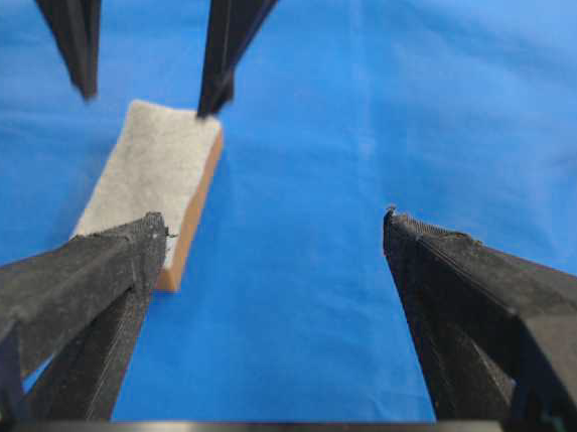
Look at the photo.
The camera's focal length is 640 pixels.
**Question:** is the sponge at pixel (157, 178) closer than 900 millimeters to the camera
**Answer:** Yes.

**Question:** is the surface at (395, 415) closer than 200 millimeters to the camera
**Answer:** No.

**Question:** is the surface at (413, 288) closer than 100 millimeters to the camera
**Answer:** No.

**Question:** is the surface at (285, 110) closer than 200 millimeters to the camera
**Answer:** No.

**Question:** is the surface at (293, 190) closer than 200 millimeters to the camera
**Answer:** No.

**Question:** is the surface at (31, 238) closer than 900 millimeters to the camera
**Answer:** Yes.

